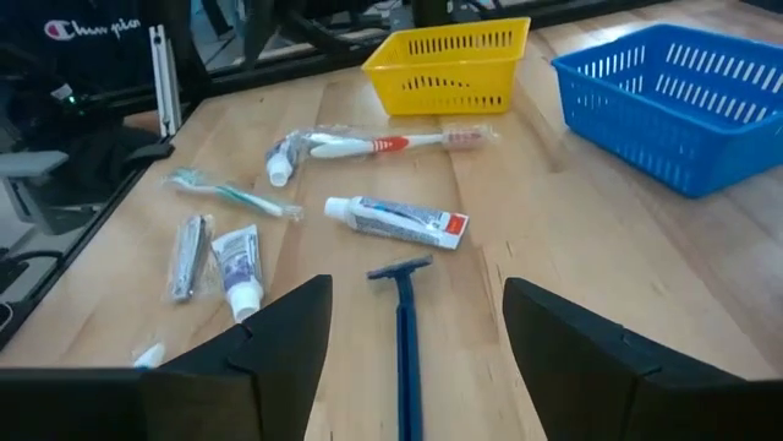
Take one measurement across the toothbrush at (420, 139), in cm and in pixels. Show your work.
Actual span ~ 16.1 cm
Endpoints: (311, 150), (486, 133)
Apparent span = sqrt((486 - 311)**2 + (150 - 133)**2) = 176 px
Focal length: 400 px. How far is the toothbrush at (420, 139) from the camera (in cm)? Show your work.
Distance = focal length * actual span / apparent span = 400 * 16.1 / 176 = 36.6 cm
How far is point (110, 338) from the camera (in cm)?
26.1
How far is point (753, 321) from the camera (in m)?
0.188
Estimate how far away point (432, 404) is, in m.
0.188
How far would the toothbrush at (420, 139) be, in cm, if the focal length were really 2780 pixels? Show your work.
Distance = focal length * actual span / apparent span = 2780 * 16.1 / 176 = 254.3 cm
